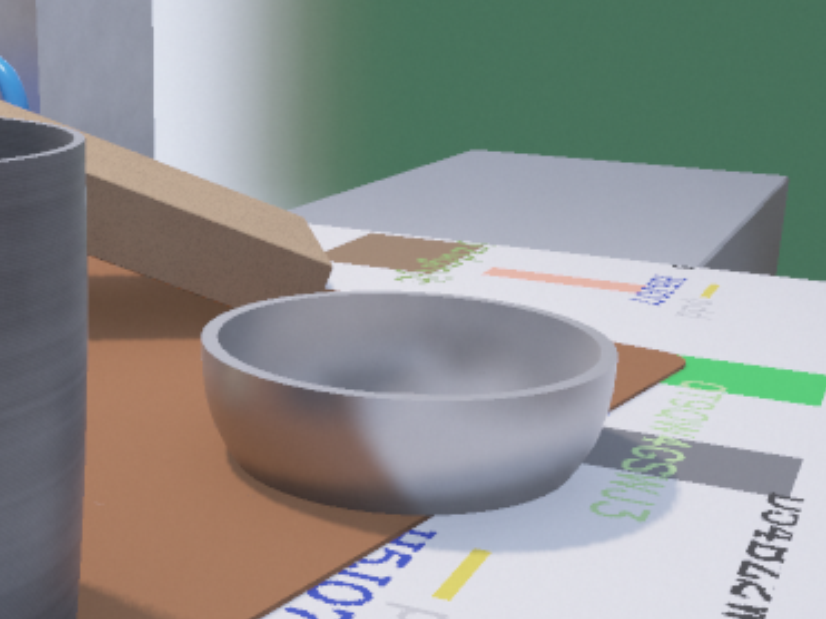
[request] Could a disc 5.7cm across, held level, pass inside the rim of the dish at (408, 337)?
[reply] yes
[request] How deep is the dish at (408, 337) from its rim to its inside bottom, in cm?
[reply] 2.8
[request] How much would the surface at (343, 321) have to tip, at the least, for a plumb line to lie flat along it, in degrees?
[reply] 4
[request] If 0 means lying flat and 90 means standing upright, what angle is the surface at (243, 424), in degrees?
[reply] 79
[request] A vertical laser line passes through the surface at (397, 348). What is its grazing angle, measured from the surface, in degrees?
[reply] 13
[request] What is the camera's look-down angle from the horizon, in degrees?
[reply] 14
